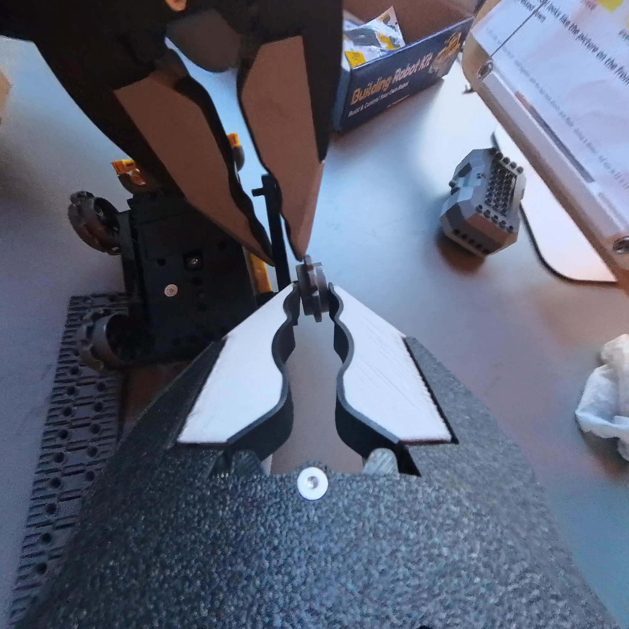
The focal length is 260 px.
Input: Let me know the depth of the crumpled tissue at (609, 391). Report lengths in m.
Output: approx. 0.203 metres
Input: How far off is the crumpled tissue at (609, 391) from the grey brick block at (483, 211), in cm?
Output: approx. 17.0 centimetres
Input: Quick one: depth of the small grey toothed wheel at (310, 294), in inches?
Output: approx. 5.5 inches
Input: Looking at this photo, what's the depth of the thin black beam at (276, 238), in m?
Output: approx. 0.156 metres
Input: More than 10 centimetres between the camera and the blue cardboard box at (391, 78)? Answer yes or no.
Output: yes
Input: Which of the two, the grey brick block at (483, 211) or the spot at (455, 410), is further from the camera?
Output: the grey brick block at (483, 211)
